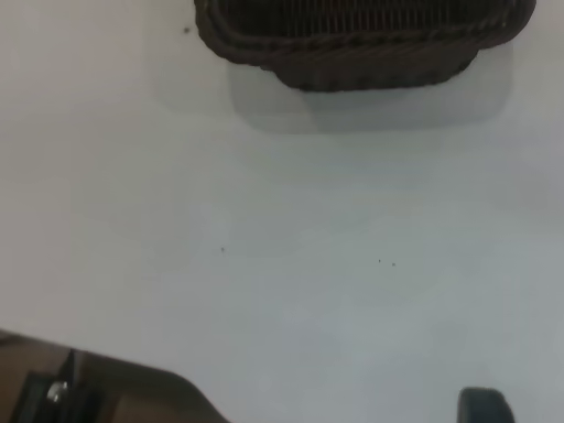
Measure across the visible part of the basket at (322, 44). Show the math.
True size: about 16.4 cm
Edges: (207, 45), (495, 45)
Size in pixels = 495 - 207 = 288 px
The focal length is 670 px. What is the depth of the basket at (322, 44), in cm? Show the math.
Distance = focal length * true size / size in pixels = 670 * 16.4 / 288 = 38.2 cm
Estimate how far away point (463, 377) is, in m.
0.43
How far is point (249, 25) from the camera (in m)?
0.49
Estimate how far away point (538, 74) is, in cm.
48.5
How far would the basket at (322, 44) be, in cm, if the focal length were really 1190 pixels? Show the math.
Distance = focal length * true size / size in pixels = 1190 * 16.4 / 288 = 67.8 cm
